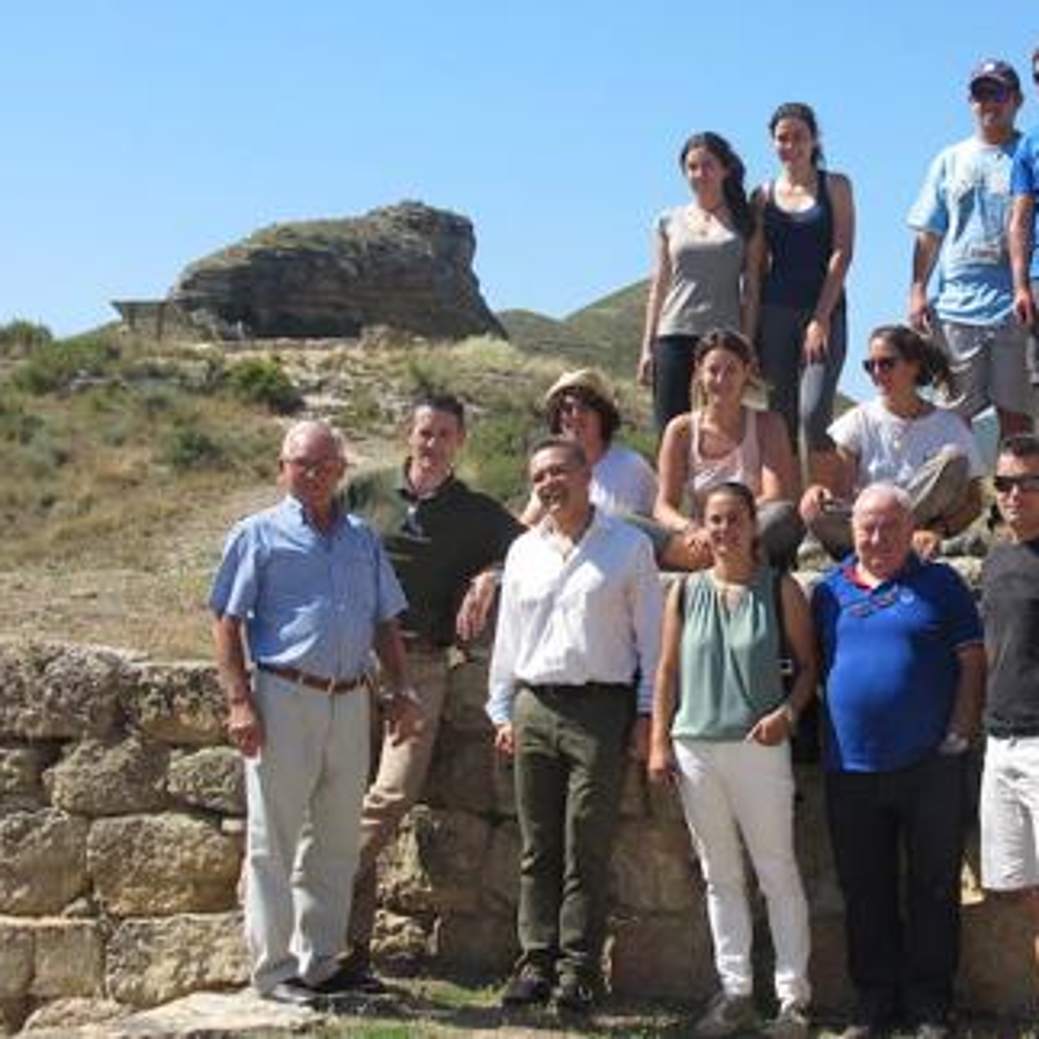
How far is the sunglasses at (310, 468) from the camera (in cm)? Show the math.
Edges: (283, 468), (345, 468)
Physical size ~ 19.4 cm
Size in pixels = 345 - 283 = 62 px
Focal length ~ 1780 px
Distance = focal length * physical size / size in pixels = 1780 * 19.4 / 62 = 557.0 cm
